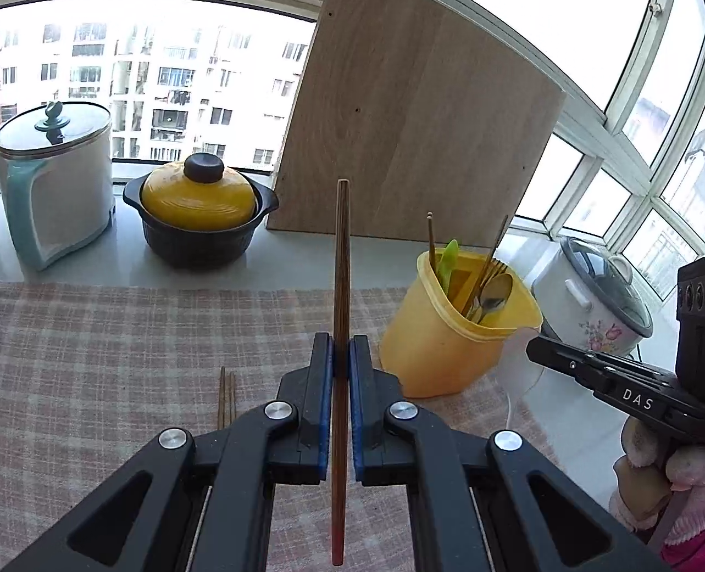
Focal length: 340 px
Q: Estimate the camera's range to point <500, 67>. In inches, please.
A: About 17.8 inches from the camera.
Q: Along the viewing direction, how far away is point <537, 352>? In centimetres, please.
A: The camera is 21.1 centimetres from point <537, 352>.
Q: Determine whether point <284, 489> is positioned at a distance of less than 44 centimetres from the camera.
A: yes
